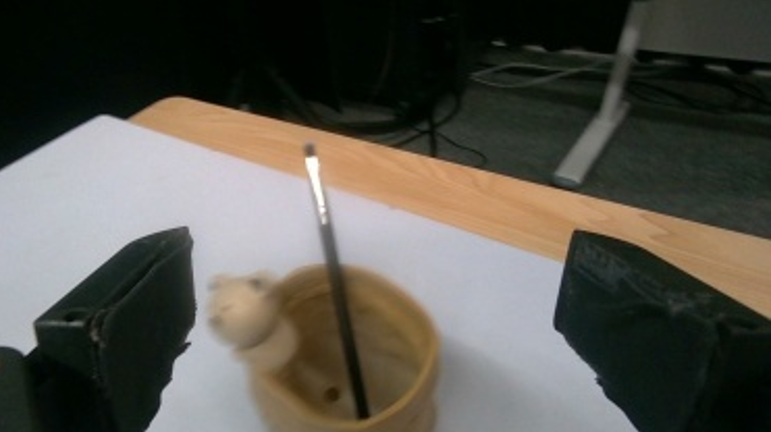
Query: Looking at the picture, what's the actual width of the pale toy bear located at column 248, row 325 in m? A rough figure will do. Format: JSON
Result: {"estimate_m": 0.02}
Query: How far away from the viewer does the pale toy bear located at column 248, row 325 sit in m? A rough figure will do. Format: JSON
Result: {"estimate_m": 0.16}
Query: How long is the pale toy bear located at column 248, row 325 at its longest point in m? A rough figure will do. Format: JSON
Result: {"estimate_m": 0.04}
